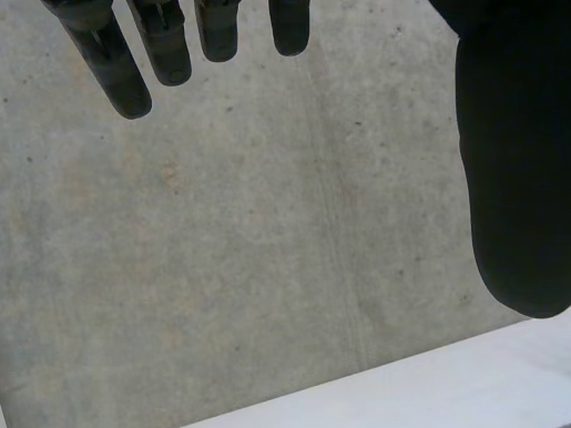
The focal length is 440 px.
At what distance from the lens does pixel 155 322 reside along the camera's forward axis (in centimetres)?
70.5

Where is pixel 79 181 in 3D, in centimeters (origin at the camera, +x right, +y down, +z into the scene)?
(-31.7, -5.0, 68.3)

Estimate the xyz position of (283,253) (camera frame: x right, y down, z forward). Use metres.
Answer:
(-0.003, 0.066, 0.733)

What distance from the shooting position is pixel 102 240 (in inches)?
27.17

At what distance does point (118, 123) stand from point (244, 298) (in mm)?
343

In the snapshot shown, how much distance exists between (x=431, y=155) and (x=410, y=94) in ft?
0.375

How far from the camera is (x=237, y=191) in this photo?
2.357 ft

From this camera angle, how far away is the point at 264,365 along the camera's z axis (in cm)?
73.3

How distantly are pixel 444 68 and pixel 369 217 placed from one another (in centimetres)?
30.3

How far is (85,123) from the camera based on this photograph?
681 millimetres

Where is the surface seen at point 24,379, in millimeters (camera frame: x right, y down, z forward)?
(-399, 255, 679)

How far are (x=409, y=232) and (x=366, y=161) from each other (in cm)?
14.9

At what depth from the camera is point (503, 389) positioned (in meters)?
0.590

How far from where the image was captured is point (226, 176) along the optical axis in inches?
28.17

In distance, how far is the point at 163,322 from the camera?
707mm

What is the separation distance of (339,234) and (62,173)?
0.450 metres

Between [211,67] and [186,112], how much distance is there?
0.083m

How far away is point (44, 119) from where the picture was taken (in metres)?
0.673
